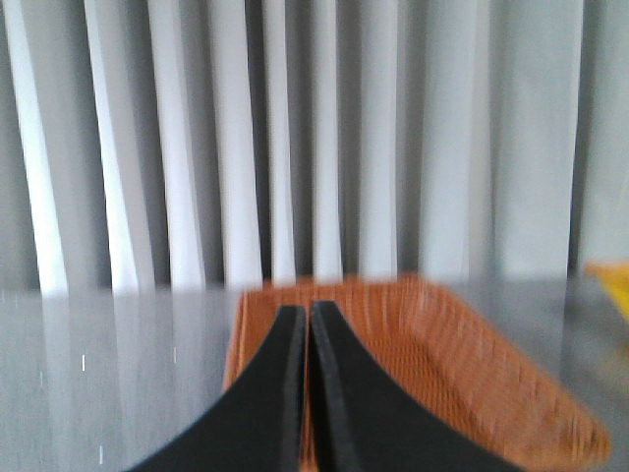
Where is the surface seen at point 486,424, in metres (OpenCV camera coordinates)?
(0.138, 0.169, 0.391)

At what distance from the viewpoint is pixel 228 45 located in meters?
0.707

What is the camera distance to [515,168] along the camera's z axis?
773 millimetres

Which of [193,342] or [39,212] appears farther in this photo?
[39,212]

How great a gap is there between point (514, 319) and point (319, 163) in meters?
0.355

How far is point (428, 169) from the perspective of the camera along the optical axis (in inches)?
30.33

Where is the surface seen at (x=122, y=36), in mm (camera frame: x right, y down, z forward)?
(-278, -256, 701)

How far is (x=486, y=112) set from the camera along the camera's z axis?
2.480 feet

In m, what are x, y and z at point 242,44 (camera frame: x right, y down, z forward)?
(-0.106, -0.247, 0.706)

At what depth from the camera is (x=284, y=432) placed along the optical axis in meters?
0.067

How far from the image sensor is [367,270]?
804 millimetres

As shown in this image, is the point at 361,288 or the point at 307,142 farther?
the point at 307,142

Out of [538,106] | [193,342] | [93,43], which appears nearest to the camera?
[193,342]

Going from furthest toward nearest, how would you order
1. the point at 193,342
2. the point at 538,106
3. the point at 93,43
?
1. the point at 538,106
2. the point at 93,43
3. the point at 193,342

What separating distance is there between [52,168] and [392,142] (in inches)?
20.11

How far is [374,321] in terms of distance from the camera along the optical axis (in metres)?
0.578

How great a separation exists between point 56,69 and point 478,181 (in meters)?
0.661

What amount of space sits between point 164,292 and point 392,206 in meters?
0.385

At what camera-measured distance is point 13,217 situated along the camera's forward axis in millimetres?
763

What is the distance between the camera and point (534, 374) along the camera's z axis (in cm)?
36.4

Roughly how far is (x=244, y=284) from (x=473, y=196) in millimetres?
398

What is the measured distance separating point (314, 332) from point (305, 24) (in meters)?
0.692

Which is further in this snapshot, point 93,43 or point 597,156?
point 597,156
